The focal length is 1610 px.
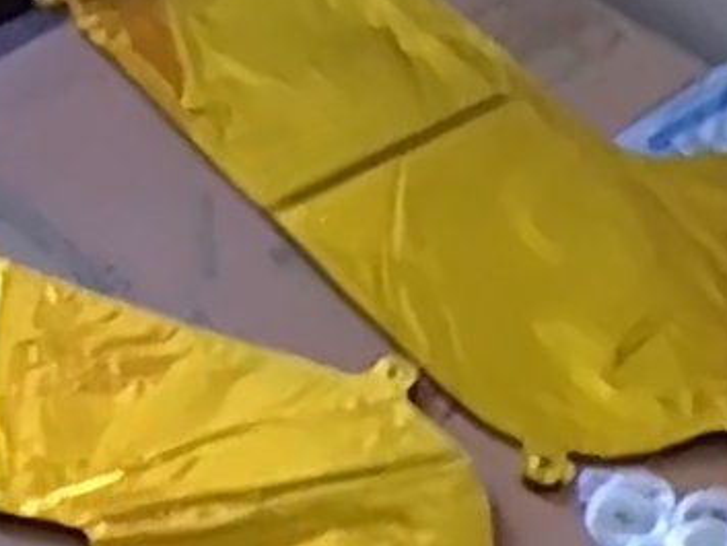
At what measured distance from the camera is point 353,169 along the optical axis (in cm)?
65.3

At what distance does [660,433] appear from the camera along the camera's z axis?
565 millimetres

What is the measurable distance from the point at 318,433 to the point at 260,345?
0.051 meters

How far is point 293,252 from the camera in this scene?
2.025ft

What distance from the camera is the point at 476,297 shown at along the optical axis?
60.4 cm

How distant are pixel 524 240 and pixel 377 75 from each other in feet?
0.355

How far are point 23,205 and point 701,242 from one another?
268 mm

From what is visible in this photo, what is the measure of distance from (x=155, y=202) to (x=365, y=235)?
8.3 cm

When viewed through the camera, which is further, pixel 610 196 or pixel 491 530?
pixel 610 196

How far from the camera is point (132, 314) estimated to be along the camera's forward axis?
0.596 m

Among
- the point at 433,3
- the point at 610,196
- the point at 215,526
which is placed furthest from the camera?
the point at 433,3

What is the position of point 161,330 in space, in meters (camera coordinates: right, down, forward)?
(-0.073, 0.021, 0.588)

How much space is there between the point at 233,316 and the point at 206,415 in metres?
0.054

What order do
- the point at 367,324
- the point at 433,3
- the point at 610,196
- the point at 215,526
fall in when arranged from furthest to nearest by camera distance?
the point at 433,3 > the point at 610,196 > the point at 367,324 > the point at 215,526

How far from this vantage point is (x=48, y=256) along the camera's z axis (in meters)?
0.604

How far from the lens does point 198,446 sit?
54.6cm

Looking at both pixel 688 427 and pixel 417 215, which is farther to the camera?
pixel 417 215

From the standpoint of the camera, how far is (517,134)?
67.3 centimetres

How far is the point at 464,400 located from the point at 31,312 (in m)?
0.161

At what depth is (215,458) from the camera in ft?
1.769

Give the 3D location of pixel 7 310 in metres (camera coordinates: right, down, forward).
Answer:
(-0.129, 0.014, 0.586)

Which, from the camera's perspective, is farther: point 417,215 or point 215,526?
point 417,215

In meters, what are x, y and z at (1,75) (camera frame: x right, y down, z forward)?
(-0.151, -0.082, 0.682)
